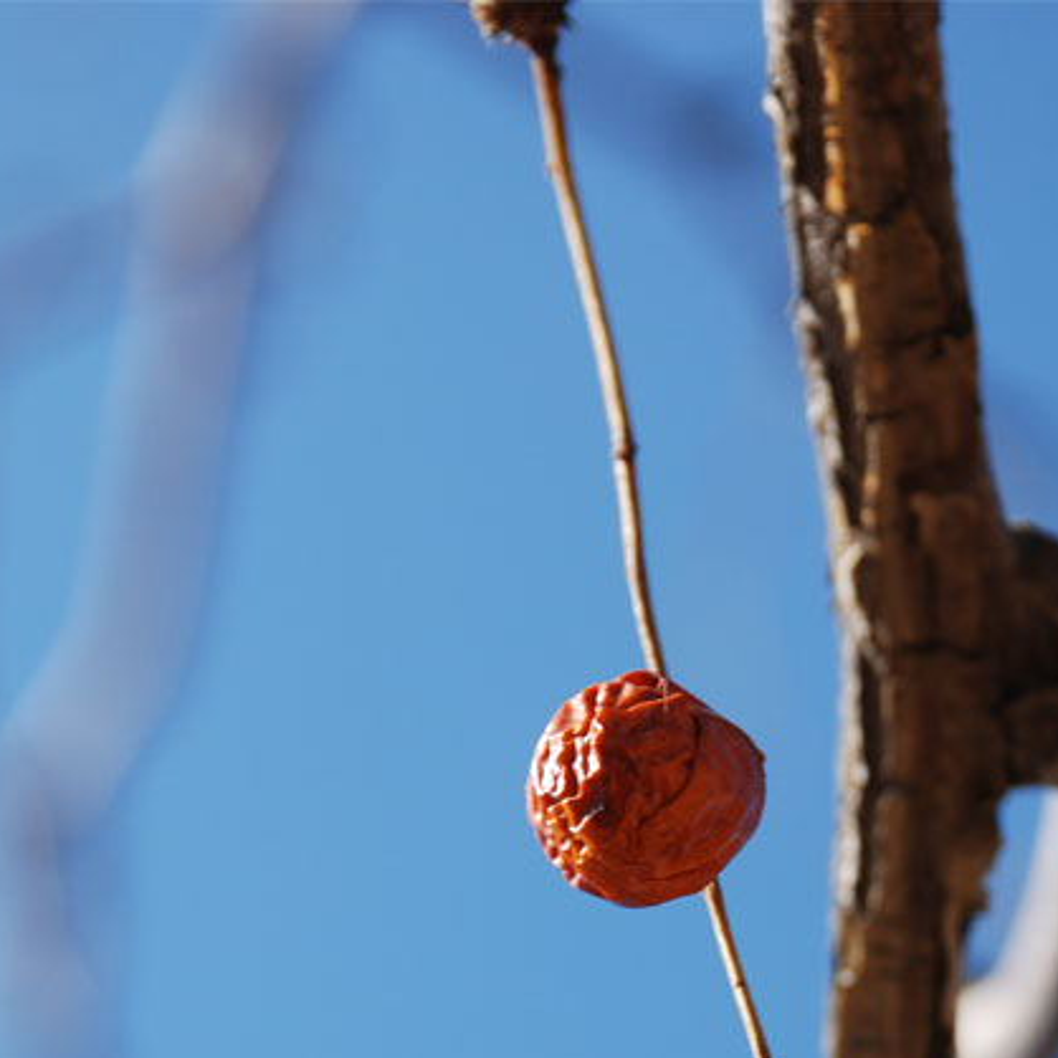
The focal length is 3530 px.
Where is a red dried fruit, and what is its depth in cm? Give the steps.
Location: (644, 790)
Opposite edges: (532, 765), (763, 818)
Size in pixels = sqrt((763 - 532)^2 + (818 - 765)^2) = 237 px
Physical size: about 1.4 cm
Depth = focal length * physical size / size in pixels = 3530 * 1.4 / 237 = 20.9 cm
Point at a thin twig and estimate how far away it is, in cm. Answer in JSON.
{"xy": [656, 656], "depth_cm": 20.5}
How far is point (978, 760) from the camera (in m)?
0.262
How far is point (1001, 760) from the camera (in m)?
0.263
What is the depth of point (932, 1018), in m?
0.259
